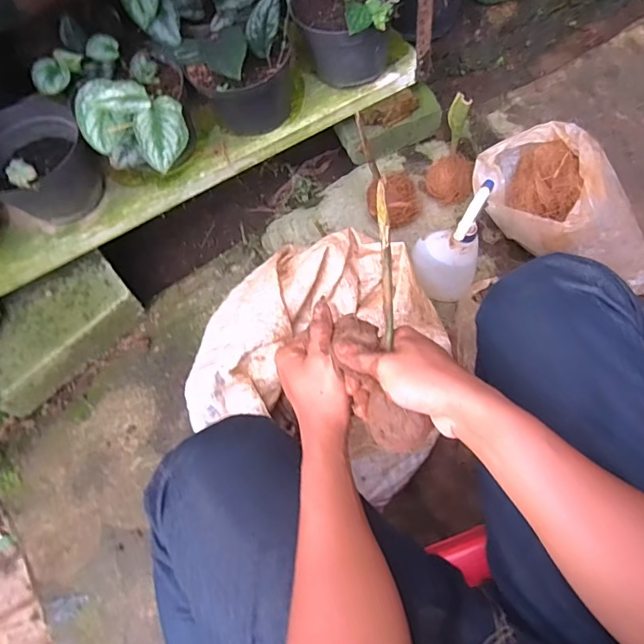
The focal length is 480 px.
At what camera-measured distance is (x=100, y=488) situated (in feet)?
2.747

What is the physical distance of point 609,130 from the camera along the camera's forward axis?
935 mm

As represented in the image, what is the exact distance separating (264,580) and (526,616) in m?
0.225

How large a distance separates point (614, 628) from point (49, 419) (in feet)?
2.800

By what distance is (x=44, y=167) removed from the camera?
32.08 inches

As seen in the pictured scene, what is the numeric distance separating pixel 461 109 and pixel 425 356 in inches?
19.58

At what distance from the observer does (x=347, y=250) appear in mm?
772

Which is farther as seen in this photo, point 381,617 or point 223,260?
point 223,260

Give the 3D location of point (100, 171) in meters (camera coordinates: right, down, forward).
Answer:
(-0.367, -0.259, 0.841)

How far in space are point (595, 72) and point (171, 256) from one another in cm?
104.0

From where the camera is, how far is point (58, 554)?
81.8cm

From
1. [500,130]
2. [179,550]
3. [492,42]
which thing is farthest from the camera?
[492,42]

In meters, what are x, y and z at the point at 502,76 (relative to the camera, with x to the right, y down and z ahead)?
(0.476, -0.649, 1.169)

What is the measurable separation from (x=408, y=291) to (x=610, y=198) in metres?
0.336

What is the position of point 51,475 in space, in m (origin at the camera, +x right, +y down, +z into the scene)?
(-0.419, 0.233, 0.848)

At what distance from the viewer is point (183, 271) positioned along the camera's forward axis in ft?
3.558

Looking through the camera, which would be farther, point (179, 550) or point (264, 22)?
point (264, 22)

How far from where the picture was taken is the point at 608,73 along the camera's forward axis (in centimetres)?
98.5

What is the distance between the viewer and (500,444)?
368mm

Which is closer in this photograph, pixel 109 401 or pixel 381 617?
pixel 381 617

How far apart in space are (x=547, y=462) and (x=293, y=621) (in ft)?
0.757

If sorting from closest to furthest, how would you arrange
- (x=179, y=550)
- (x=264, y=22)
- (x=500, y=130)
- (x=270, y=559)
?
(x=270, y=559) < (x=179, y=550) < (x=264, y=22) < (x=500, y=130)

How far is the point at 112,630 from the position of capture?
77.0 cm
